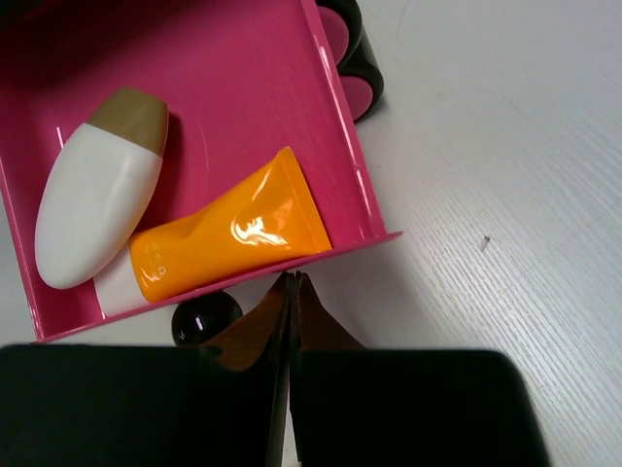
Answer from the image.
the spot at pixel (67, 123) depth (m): 0.203
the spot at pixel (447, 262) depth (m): 0.242
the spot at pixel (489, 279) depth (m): 0.230
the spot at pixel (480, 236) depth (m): 0.238
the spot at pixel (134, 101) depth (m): 0.176
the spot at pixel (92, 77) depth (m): 0.197
